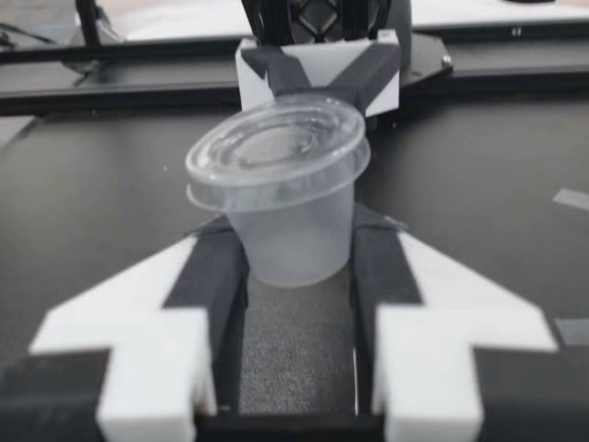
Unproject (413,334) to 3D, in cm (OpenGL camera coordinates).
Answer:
(1.4, -1.2, -6.6)

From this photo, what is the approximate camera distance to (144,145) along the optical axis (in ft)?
1.780

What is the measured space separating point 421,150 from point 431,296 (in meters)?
0.443

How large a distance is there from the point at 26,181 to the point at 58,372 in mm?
475

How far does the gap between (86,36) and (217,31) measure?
0.608 feet

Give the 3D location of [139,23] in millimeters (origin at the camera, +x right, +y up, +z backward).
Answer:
(-227, 307, -872)

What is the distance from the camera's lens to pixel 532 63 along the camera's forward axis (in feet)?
2.247

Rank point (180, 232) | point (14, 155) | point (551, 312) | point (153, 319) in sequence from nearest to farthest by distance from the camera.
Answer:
point (153, 319)
point (551, 312)
point (180, 232)
point (14, 155)

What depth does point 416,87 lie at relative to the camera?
0.583m

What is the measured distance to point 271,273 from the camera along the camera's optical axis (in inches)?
4.28

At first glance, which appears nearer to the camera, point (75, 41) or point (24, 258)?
point (24, 258)

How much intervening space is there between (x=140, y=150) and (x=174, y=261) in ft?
1.533

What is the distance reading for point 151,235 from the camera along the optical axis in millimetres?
404

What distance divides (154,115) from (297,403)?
1.395ft

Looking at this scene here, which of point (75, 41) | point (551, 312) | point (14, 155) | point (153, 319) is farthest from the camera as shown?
point (75, 41)

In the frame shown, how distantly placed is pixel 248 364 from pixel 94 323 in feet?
0.750

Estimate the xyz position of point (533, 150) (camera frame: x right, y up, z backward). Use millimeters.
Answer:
(202, 66, -489)

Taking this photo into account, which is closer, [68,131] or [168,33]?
[68,131]

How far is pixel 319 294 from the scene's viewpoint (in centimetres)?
33.7

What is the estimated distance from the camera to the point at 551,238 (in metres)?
0.375

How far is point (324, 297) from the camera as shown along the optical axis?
33.4cm

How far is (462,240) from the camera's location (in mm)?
378

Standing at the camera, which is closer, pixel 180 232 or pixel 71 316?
pixel 71 316
